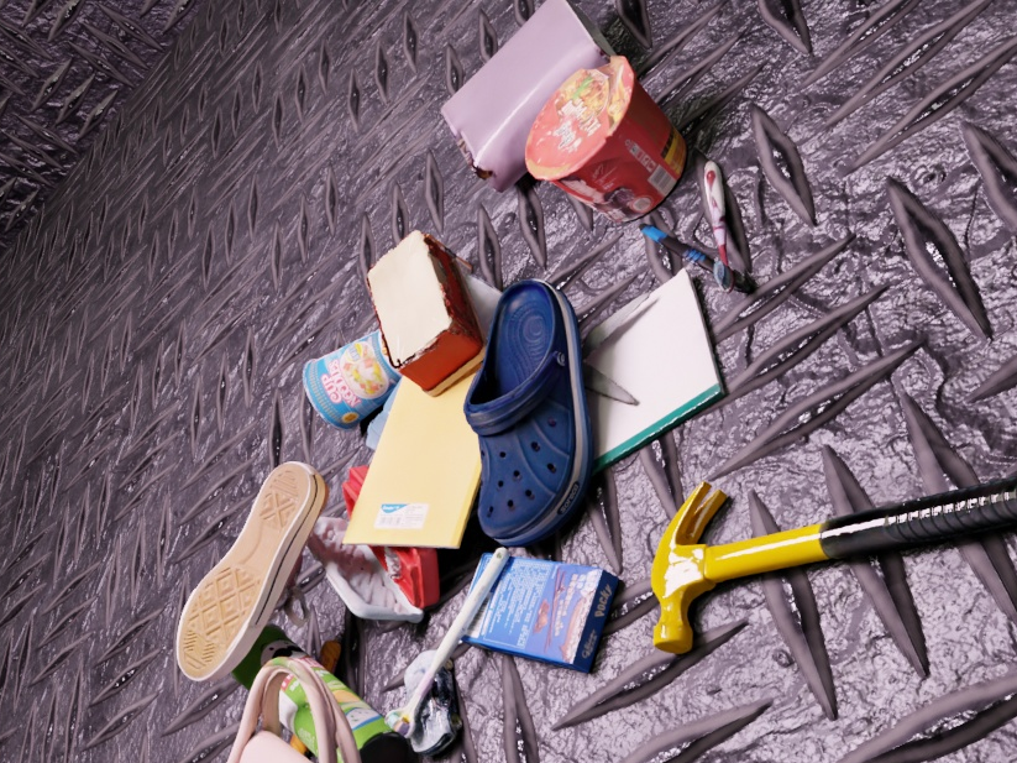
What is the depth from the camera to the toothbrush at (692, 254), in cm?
104.6
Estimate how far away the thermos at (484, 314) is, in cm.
123.0
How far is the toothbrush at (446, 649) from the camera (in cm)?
101.3
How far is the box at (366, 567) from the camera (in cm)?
115.9
